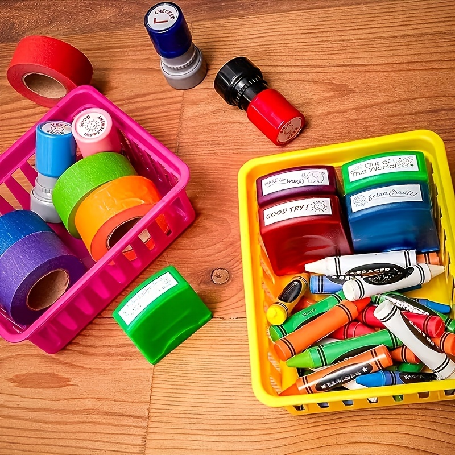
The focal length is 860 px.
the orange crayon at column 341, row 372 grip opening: 1.3 centimeters.
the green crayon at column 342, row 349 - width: 1.3 centimeters.
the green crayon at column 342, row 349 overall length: 7.5 centimeters.
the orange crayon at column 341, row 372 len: 7.7 centimeters.
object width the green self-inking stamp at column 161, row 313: 5.0 centimeters.
